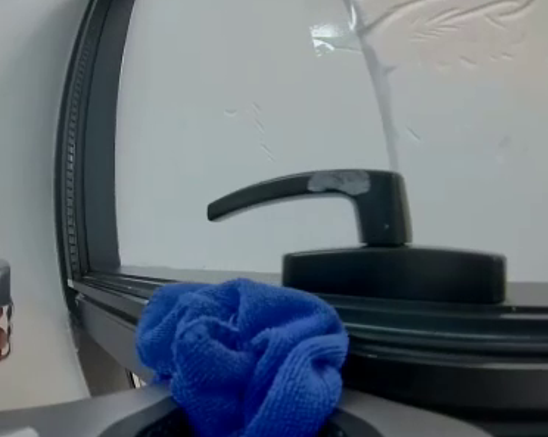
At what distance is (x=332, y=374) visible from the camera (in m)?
0.066

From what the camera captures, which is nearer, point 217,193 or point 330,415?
point 330,415

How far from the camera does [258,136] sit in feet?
0.670

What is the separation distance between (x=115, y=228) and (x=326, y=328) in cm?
39.4

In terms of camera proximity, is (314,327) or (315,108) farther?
(315,108)

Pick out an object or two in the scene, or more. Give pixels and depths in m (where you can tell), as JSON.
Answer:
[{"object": "handle", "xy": [383, 205]}, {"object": "cloth", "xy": [245, 368], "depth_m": 0.066}]

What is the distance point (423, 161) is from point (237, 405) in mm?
175

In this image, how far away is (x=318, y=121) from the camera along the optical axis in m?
0.177

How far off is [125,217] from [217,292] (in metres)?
0.327

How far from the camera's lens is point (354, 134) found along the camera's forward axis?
0.539 ft

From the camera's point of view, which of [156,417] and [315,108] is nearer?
[156,417]

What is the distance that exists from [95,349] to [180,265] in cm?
30.6

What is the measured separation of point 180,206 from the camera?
25.5 cm

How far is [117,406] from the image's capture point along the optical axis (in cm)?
4.6

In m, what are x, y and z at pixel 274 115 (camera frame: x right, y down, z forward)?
(0.002, -0.092, 0.197)

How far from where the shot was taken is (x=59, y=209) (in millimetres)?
294

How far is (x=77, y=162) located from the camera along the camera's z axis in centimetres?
30.6

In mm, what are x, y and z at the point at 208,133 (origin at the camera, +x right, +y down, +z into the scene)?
(-69, -94, 235)
